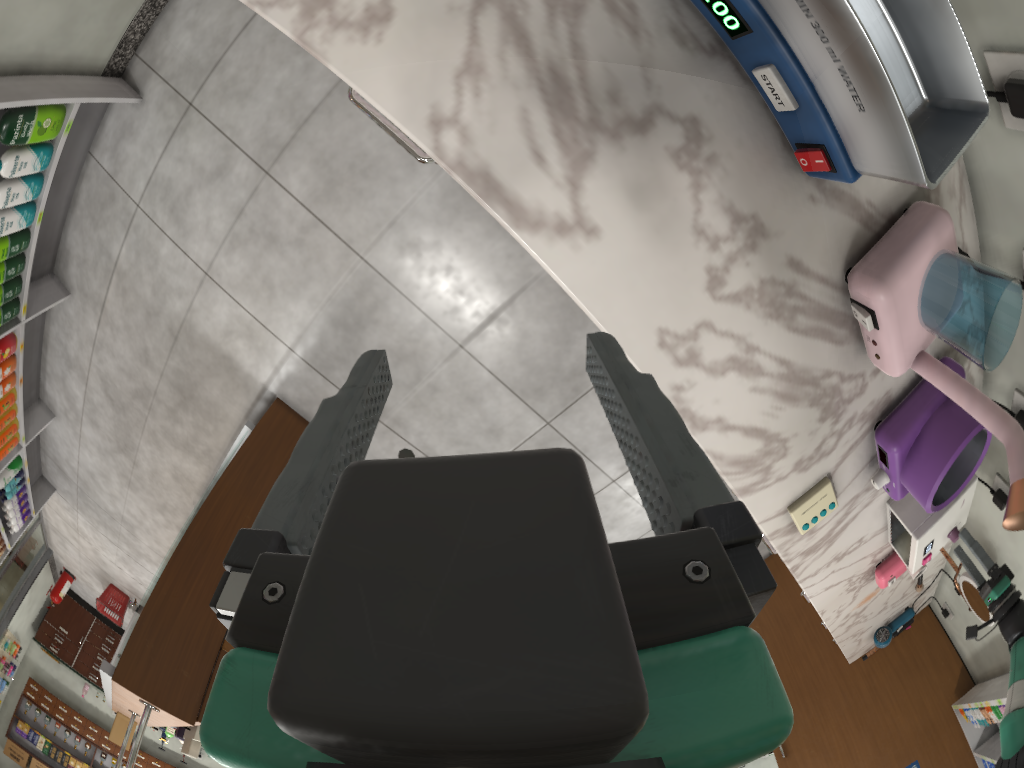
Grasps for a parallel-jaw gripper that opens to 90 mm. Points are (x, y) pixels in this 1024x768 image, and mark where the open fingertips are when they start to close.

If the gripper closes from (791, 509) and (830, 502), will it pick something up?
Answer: No

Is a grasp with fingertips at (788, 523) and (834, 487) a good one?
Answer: Yes

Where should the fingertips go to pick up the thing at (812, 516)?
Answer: [[786, 524], [836, 485]]

